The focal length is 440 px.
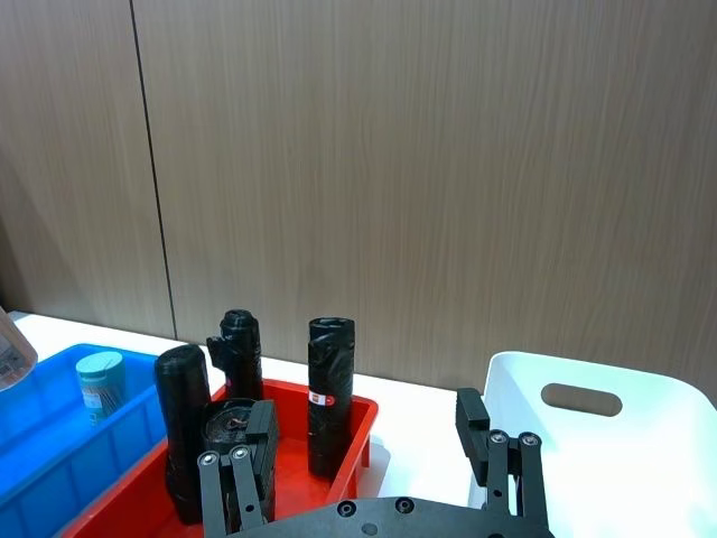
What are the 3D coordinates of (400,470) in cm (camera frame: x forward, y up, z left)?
(47.4, -21.6, -4.7)

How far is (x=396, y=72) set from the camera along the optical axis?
516 mm

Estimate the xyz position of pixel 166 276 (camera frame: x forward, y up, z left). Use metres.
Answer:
(0.715, -0.011, 0.309)

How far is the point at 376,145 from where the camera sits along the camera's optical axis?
0.550 meters

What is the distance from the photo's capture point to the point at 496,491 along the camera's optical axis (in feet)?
0.413

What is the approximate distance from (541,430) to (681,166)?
32.0 centimetres

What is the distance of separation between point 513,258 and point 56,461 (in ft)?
1.680

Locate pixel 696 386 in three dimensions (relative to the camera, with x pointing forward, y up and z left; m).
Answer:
(0.521, -0.139, -0.405)

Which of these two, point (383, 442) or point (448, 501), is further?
point (383, 442)

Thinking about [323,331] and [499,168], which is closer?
[323,331]

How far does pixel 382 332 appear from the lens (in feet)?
2.061

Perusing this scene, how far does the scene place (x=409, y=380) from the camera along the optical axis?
2.097 feet

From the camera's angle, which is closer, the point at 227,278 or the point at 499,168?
the point at 499,168

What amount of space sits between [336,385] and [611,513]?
290 mm

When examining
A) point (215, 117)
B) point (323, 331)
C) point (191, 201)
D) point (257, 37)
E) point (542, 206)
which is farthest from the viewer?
point (191, 201)

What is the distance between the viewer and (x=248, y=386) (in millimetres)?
460

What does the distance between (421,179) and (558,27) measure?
21.2 centimetres

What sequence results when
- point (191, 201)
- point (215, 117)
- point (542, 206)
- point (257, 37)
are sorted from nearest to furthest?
point (542, 206)
point (257, 37)
point (215, 117)
point (191, 201)

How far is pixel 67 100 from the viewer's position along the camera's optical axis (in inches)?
26.13

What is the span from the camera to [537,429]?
1.620 ft

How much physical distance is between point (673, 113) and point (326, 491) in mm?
519

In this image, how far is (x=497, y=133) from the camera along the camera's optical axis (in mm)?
503

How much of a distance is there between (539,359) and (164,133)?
584mm
